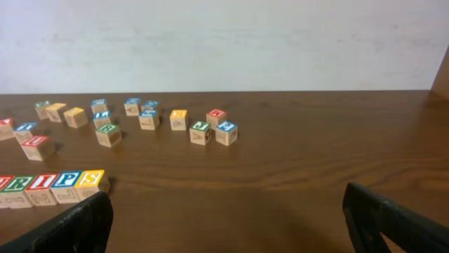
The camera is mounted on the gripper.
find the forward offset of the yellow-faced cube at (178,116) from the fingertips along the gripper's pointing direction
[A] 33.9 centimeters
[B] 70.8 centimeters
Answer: [A]
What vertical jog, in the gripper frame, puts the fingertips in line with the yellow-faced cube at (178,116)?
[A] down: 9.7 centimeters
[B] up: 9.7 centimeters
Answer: [A]
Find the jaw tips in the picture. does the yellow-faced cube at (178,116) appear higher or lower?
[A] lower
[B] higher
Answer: [B]
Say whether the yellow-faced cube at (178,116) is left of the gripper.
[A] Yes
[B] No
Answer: [A]
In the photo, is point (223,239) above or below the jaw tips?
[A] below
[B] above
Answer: [A]
